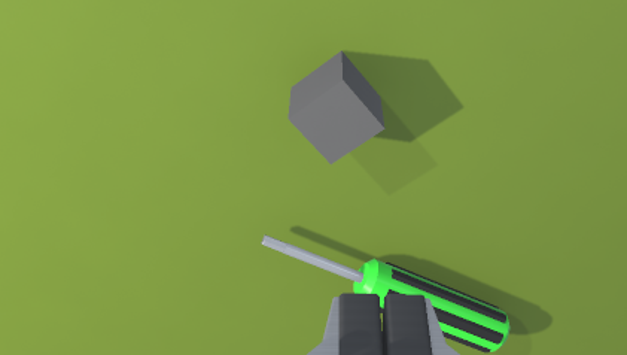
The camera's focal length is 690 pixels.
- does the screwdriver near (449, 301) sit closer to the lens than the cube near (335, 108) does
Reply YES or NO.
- NO
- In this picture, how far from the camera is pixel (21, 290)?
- 331 millimetres
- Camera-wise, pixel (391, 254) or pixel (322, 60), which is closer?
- pixel (322, 60)
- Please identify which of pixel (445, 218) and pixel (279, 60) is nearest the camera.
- pixel (279, 60)
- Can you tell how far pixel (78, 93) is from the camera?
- 271 millimetres
